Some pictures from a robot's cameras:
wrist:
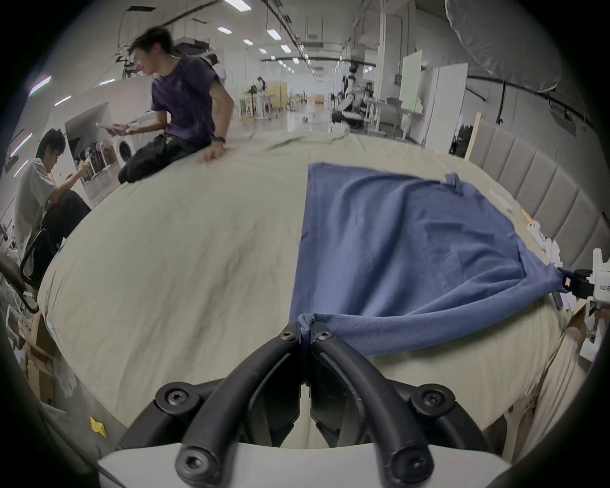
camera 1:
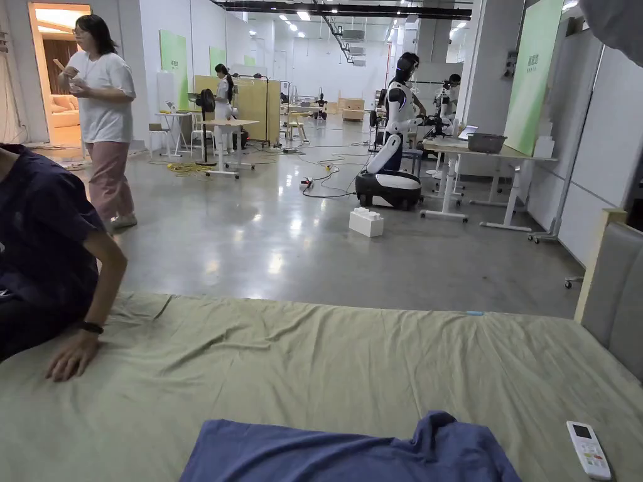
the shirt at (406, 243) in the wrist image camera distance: 249 mm
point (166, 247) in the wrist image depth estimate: 236 mm
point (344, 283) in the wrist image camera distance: 200 mm
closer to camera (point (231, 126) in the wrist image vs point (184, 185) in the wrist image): point (184, 185) in the wrist image
